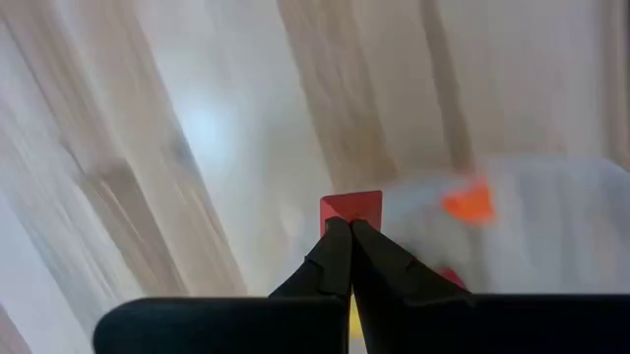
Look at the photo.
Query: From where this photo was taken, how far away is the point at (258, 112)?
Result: about 216mm
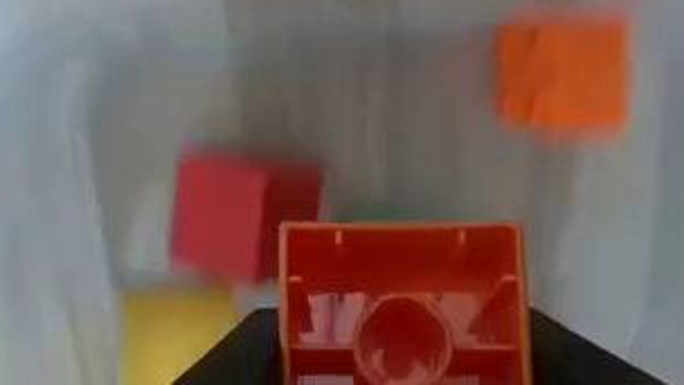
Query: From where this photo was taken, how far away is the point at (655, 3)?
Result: about 235mm
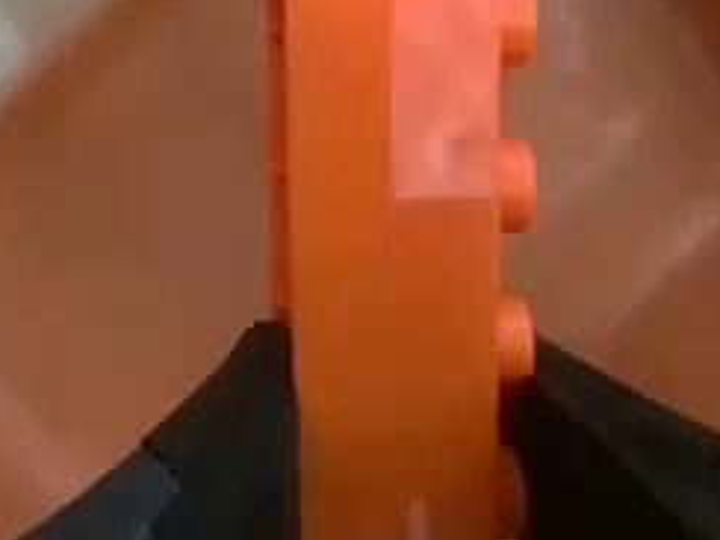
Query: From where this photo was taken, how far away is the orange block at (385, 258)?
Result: about 91mm
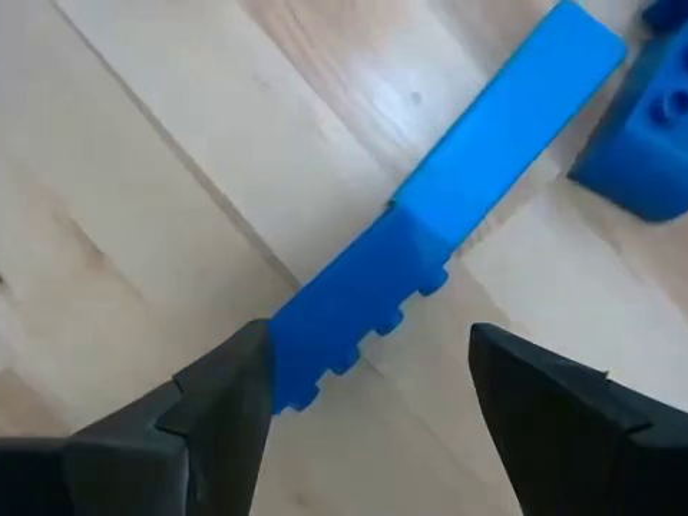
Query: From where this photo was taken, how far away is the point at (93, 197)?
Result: about 152mm
